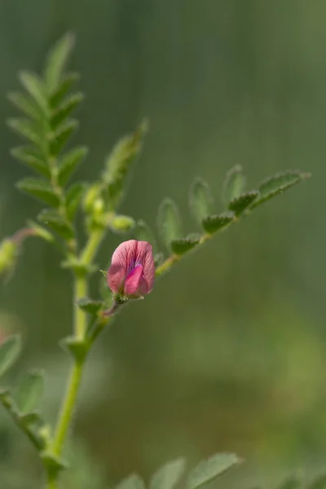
**What's the minimum gripper opening that fits around the green stem near (68,407)?**
The green stem near (68,407) has a width of 0.1 in.

**I'd like the real length of the small oval leaflet near (279,184), please.**
Lengthwise, the small oval leaflet near (279,184) comes in at around 0.5 in.

**I need the actual distance from the small oval leaflet near (279,184) to the flower bud near (132,269), not the on-screen one.**
The flower bud near (132,269) lies at a distance from the small oval leaflet near (279,184) of about 1.4 in.

**Find the distance between the green stem near (68,407) and the green leaf near (121,165).**
The estimated distance from the green leaf near (121,165) to the green stem near (68,407) is 1.9 in.

